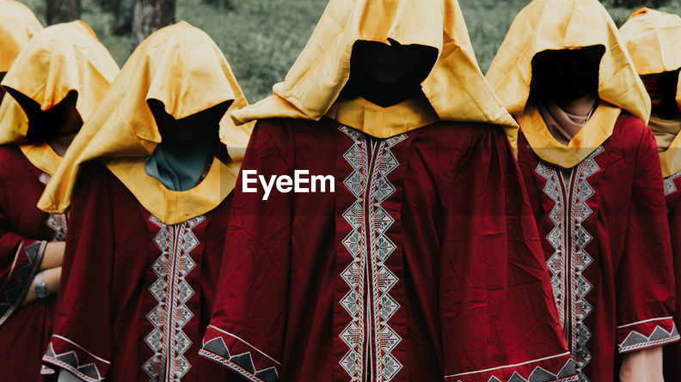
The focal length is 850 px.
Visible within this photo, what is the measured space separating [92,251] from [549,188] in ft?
5.55

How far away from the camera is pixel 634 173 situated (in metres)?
3.16

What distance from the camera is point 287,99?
2.60 metres

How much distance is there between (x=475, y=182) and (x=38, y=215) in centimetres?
187

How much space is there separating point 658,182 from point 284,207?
4.85ft

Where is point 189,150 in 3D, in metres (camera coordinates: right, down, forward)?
(-0.57, -0.15, 3.23)

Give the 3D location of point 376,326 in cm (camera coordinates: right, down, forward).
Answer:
(11, 41, 258)

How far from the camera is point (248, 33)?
14031mm

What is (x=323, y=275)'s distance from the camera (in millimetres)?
2644

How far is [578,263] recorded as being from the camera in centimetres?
315

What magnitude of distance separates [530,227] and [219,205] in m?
1.14

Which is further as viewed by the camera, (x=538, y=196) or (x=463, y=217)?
(x=538, y=196)

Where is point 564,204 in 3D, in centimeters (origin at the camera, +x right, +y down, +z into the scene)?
(85, 5, 316)

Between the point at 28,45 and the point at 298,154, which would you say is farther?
the point at 28,45

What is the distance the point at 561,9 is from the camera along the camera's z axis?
321 centimetres

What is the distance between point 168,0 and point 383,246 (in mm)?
5179

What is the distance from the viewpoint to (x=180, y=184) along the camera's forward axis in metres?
3.13

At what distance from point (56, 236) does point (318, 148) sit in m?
1.44

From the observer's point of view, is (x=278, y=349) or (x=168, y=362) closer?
(x=278, y=349)

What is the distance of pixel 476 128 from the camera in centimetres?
259

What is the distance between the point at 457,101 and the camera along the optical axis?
8.30ft
